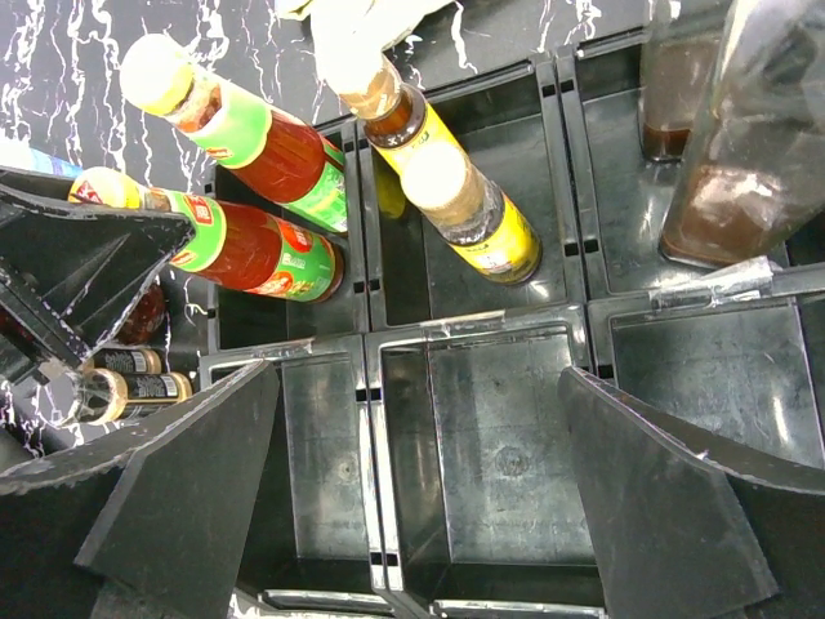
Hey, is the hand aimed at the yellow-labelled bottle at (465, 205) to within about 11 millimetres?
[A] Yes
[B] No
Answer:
[B] No
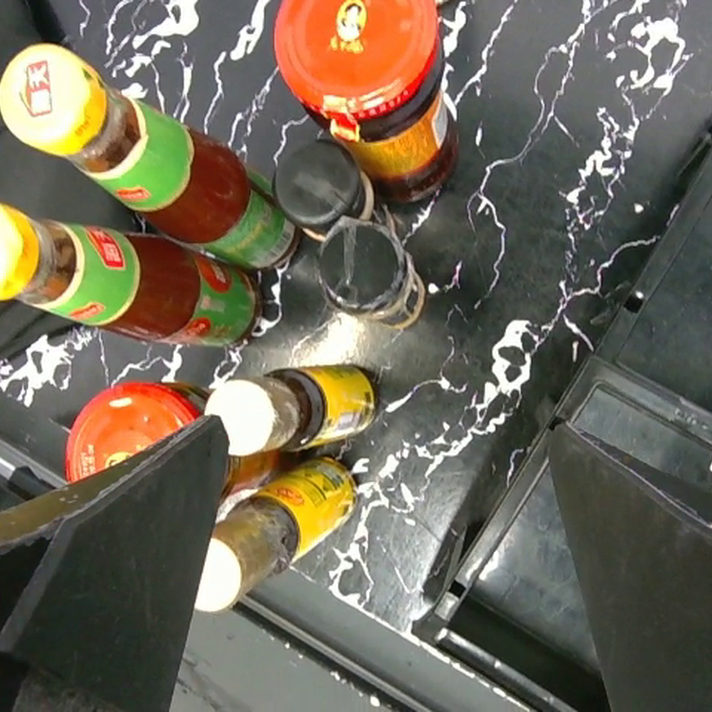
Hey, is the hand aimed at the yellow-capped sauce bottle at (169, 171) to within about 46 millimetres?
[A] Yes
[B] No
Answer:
[B] No
